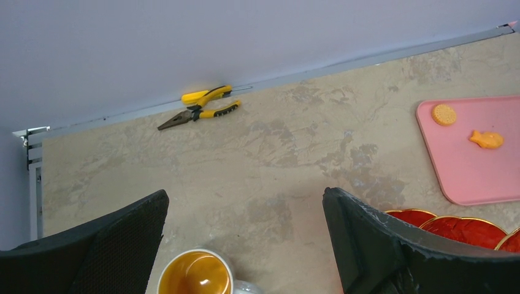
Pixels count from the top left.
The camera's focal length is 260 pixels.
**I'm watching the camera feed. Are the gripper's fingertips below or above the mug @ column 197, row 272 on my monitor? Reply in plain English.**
In the photo, the gripper's fingertips are above the mug @ column 197, row 272.

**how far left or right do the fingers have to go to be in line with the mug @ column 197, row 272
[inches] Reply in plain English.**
To line the gripper up with the mug @ column 197, row 272, it needs to move 3.7 inches left.

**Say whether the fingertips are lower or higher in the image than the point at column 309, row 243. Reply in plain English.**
The fingertips are higher in the image.

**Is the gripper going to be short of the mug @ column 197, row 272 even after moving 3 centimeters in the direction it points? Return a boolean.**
true

